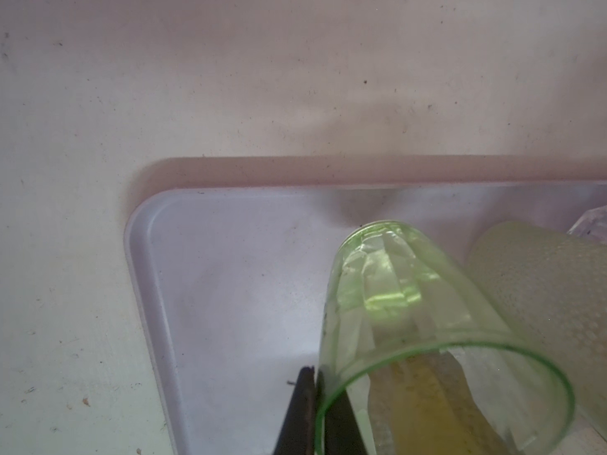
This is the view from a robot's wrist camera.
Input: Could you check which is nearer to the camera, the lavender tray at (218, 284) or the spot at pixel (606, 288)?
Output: The spot at pixel (606, 288).
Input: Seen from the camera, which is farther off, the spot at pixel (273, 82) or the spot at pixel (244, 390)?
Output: The spot at pixel (244, 390).
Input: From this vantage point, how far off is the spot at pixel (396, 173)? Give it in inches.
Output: 6.8 in.
